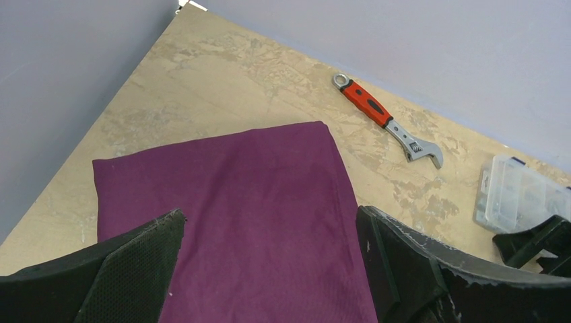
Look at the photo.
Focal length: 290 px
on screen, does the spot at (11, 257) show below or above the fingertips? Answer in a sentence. The spot at (11, 257) appears below the fingertips in the camera image.
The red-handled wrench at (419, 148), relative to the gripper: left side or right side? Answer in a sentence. In the photo, the red-handled wrench at (419, 148) is found to the right of the gripper.
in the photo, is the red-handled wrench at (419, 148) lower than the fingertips No.
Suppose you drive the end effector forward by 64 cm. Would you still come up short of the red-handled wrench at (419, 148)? no
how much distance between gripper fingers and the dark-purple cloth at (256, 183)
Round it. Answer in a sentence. The dark-purple cloth at (256, 183) lies roughly 23 cm from the fingertips.
